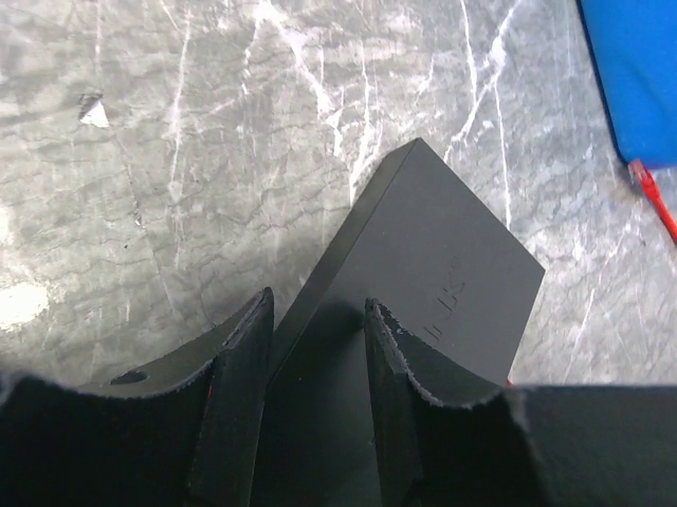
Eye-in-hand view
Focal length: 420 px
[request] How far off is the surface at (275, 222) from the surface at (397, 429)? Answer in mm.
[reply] 112 mm
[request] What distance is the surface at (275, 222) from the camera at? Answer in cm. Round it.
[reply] 17 cm
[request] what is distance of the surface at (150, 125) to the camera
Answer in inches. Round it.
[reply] 6 in
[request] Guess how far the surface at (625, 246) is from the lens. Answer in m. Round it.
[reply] 0.30 m
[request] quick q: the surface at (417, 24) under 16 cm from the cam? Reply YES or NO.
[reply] NO
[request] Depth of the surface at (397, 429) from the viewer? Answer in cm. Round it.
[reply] 7 cm
